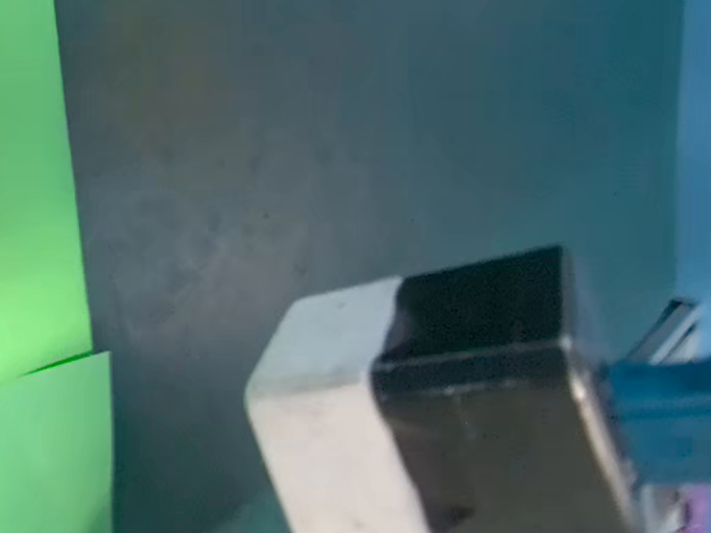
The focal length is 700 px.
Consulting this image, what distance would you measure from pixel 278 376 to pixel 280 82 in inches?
5.00

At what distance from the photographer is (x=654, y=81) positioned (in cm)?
50.6

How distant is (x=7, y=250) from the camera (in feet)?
0.482

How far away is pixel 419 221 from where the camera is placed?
30.1 centimetres

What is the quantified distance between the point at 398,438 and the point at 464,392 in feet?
0.036

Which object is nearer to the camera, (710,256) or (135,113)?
(135,113)

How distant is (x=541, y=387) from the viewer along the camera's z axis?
4.06 inches

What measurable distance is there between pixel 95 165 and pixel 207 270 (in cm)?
5.2

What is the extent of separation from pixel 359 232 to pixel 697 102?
36.4 cm

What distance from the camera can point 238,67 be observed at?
20.1 centimetres

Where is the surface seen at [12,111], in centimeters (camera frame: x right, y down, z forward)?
(-7.5, -3.2, 14.1)

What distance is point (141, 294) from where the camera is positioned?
0.605ft

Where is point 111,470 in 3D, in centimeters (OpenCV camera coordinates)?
(-6.5, 5.3, 18.7)

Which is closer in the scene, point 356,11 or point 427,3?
point 356,11

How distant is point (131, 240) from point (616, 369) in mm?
108

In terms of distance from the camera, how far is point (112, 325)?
7.02 inches

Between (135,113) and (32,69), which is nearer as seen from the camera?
(32,69)

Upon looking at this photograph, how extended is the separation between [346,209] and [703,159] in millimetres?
383

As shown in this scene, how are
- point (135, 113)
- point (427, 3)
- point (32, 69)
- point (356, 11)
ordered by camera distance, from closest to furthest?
point (32, 69)
point (135, 113)
point (356, 11)
point (427, 3)

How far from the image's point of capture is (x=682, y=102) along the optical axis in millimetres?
554

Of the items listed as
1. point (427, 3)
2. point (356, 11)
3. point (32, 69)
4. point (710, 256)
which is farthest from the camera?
point (710, 256)

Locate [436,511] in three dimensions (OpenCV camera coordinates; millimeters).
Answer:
(9, 31, 111)

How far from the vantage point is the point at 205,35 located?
0.615ft
